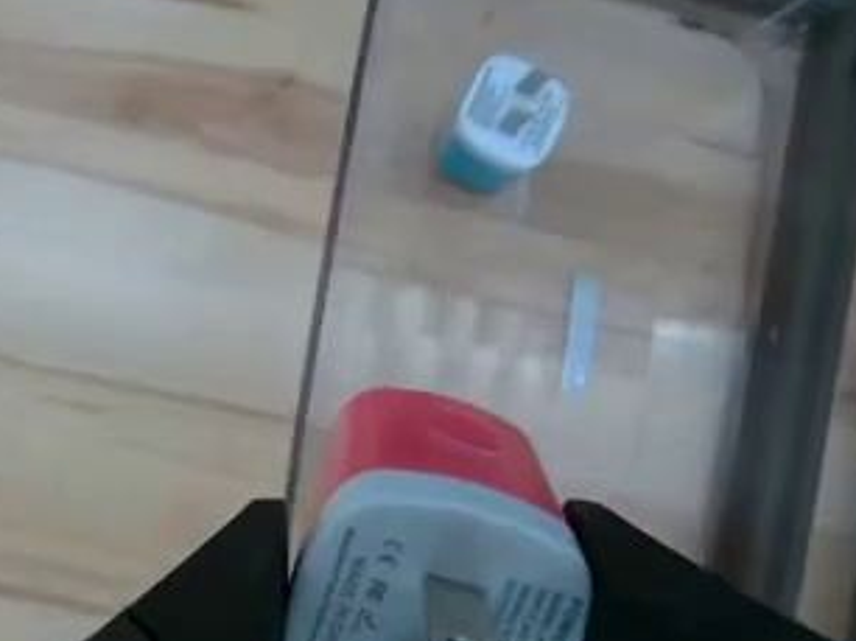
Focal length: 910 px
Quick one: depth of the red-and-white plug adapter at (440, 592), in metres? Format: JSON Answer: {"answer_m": 0.087}
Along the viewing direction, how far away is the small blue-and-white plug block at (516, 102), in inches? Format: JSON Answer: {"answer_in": 10.4}
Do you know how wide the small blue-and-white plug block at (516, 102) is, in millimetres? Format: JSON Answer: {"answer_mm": 30}
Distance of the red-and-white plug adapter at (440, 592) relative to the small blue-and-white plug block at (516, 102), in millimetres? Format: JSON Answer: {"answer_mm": 209}
